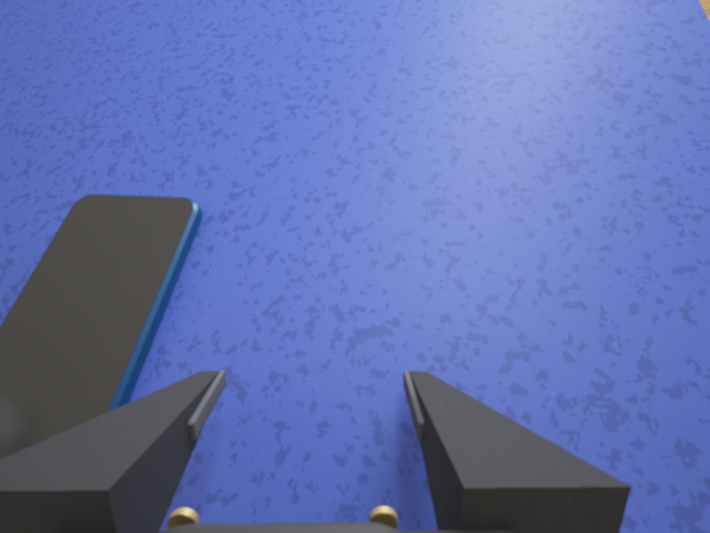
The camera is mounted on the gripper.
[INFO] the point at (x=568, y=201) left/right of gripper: right
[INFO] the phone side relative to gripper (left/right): left
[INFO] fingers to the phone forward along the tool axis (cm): 4
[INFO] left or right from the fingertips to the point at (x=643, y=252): right
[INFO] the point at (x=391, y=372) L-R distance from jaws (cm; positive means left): -3
